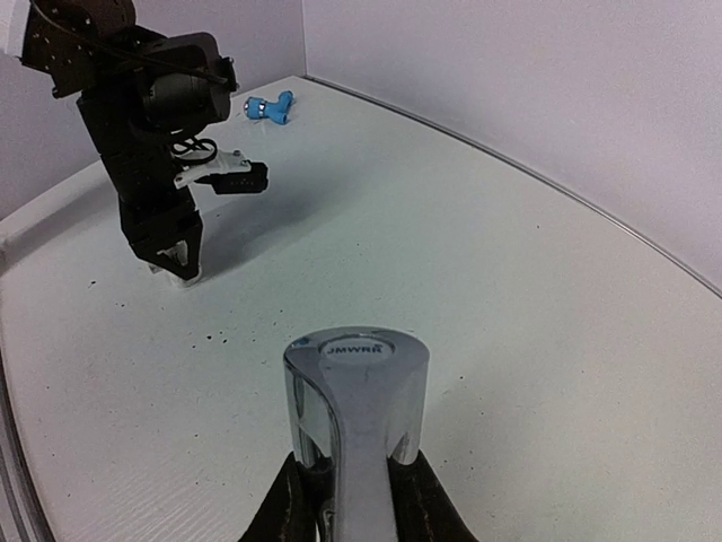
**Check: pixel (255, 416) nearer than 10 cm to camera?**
No.

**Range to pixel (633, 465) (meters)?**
Approximately 0.244 m.

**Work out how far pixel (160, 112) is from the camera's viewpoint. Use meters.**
Approximately 0.242 m.

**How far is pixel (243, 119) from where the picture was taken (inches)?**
Approximately 25.6 in.

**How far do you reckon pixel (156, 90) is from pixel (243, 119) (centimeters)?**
Approximately 44.6 cm.

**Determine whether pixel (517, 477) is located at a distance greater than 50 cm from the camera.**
No.

